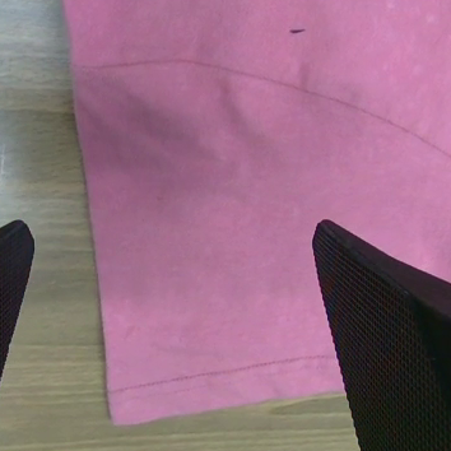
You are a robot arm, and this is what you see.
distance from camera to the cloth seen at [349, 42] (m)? In this image, the depth of the cloth is roughly 0.194 m.
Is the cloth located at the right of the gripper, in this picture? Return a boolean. True
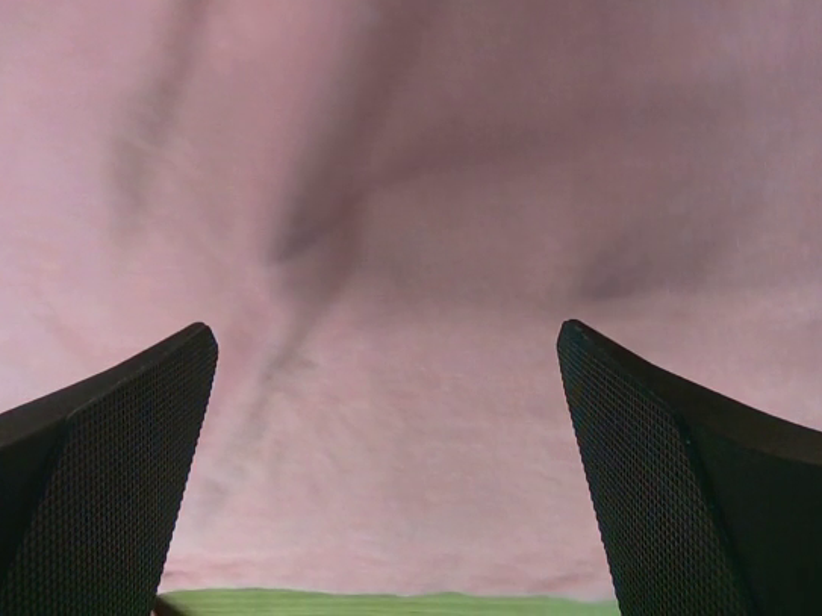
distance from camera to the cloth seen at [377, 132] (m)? In this image, the depth of the cloth seen at [377, 132] is roughly 0.146 m.
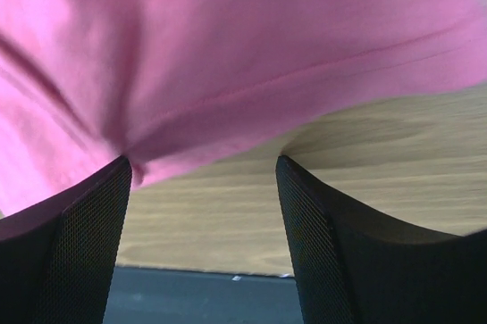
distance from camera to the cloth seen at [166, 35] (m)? In this image, the depth of the cloth is roughly 0.119 m.
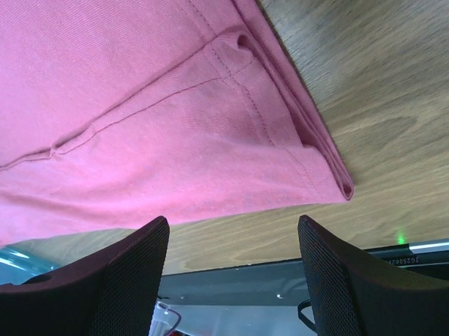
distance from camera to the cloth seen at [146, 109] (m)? In this image, the depth of the cloth is roughly 0.177 m.
